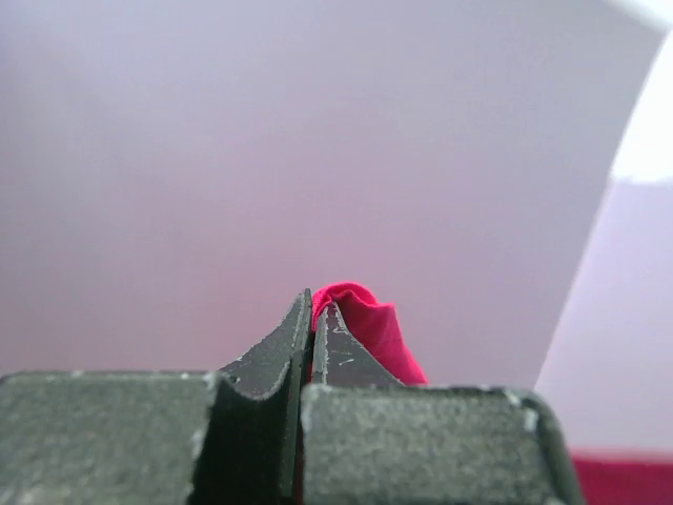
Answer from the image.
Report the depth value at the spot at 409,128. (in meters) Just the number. 0.780
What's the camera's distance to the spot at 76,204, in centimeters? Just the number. 64.9
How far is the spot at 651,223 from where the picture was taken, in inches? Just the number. 34.0
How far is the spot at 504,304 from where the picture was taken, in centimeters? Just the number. 95.0
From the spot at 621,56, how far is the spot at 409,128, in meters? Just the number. 0.527
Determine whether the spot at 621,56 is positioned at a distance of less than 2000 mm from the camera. yes
